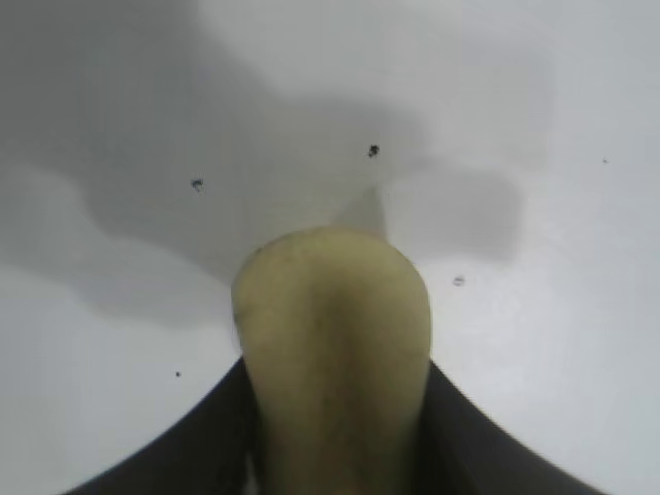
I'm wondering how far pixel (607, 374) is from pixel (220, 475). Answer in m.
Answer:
0.124m
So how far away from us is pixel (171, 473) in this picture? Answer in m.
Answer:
0.067m
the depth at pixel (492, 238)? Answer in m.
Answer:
0.139m
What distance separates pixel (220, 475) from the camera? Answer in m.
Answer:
0.066m
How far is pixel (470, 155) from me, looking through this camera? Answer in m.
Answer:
0.133m
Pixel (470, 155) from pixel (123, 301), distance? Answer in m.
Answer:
0.100m
